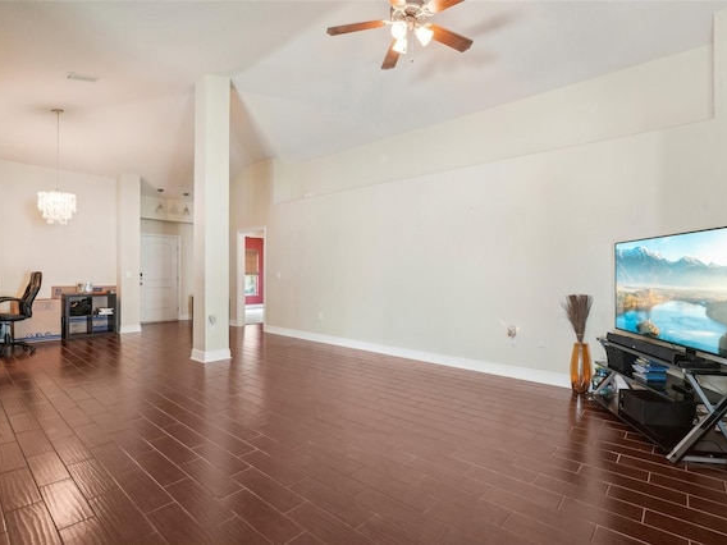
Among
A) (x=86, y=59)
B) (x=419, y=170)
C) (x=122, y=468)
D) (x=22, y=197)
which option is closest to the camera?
(x=122, y=468)

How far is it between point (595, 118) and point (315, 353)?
181 inches

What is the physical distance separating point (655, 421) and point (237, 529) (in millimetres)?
2978

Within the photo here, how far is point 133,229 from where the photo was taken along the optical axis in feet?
24.8

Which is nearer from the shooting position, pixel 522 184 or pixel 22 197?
pixel 522 184

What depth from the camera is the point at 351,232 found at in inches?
244

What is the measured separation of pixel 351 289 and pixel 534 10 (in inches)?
166

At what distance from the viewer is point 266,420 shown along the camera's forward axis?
3.06 m

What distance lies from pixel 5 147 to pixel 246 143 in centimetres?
370

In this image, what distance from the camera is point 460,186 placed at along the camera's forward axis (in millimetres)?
4926

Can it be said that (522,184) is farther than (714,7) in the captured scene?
Yes

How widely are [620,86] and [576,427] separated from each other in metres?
3.39

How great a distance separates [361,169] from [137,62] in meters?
3.27

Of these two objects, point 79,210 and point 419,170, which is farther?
point 79,210

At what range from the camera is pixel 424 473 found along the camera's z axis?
2.26 metres

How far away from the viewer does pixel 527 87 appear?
4339 millimetres

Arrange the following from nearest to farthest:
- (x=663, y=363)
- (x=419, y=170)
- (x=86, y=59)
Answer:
(x=663, y=363)
(x=86, y=59)
(x=419, y=170)

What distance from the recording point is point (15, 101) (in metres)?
4.78

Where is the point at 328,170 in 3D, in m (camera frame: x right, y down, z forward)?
(-0.62, -1.80, 6.71)

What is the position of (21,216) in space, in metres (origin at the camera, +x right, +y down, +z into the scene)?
(-6.04, -0.98, 6.66)

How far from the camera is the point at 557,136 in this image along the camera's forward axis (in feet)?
14.1

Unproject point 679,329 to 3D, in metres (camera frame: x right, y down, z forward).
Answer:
(2.40, 0.43, 2.89)

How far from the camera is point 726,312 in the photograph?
8.58 ft
